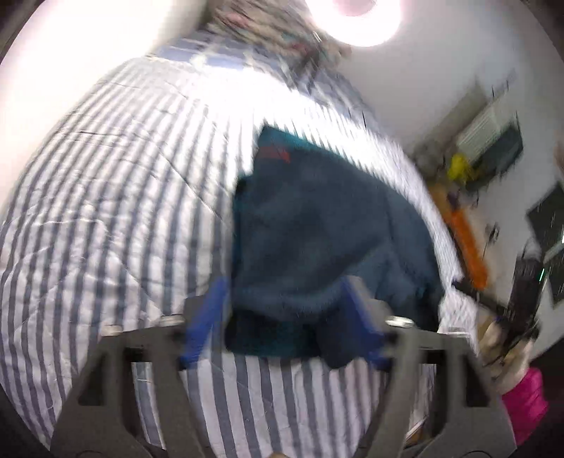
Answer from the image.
I want to know how far the spot at x=398, y=135 is from the dark teal fleece garment at x=328, y=240. A rough figure will do. 95in
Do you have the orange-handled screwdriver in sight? no
For this image, determine the depth of the spot at x=102, y=166. A rough figure will do. 8in
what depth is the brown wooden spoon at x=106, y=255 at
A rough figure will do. not in this picture
How long would a straight line from the spot at x=302, y=129 to the spot at x=258, y=361 be? A rough figure will do. 18in
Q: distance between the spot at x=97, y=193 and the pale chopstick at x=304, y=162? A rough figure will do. pale chopstick not found
Is there a striped bed in view? yes
